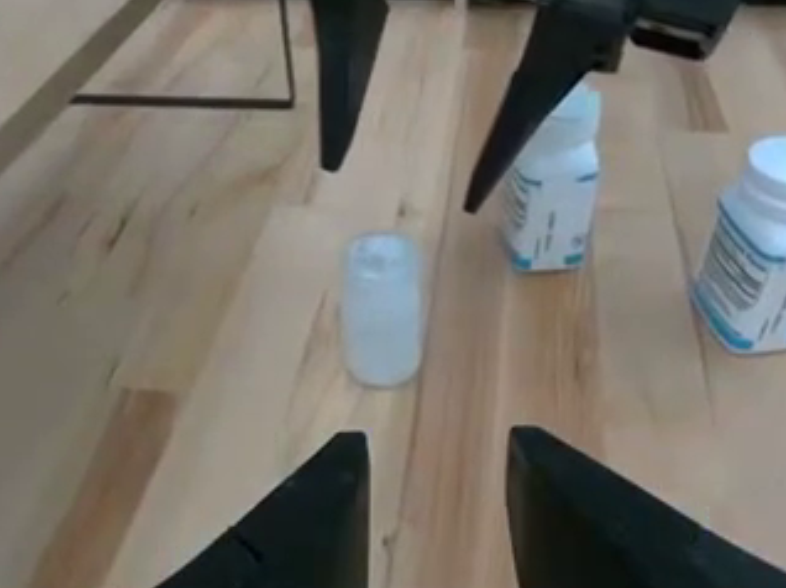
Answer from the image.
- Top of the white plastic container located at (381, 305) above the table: 3 inches
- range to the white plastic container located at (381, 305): 12 inches
